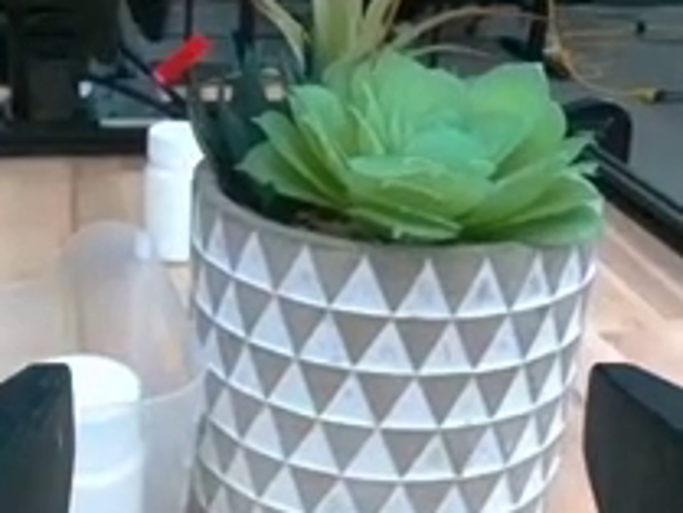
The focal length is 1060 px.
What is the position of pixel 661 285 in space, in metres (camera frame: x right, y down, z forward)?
(0.176, 0.016, 0.604)

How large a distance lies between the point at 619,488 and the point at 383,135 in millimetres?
214

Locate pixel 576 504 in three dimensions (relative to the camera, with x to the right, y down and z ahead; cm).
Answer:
(8.7, 9.3, 40.6)

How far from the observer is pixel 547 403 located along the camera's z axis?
336 mm

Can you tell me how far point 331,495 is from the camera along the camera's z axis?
325mm

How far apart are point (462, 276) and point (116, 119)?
0.520 metres

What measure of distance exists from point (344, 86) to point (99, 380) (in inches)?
4.58

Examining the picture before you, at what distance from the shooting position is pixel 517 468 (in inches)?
13.25

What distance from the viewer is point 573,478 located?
422 millimetres

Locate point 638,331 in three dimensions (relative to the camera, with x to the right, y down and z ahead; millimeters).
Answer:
(149, 38, 551)

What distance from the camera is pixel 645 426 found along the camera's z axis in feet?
0.313

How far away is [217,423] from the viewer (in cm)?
34.0

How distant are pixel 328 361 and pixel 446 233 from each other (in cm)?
5.0

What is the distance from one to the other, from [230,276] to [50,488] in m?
0.223

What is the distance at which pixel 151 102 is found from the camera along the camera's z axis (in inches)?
30.82

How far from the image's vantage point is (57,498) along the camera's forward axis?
0.098m

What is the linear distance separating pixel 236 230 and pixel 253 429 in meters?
0.063

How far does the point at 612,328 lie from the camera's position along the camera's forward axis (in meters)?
0.553
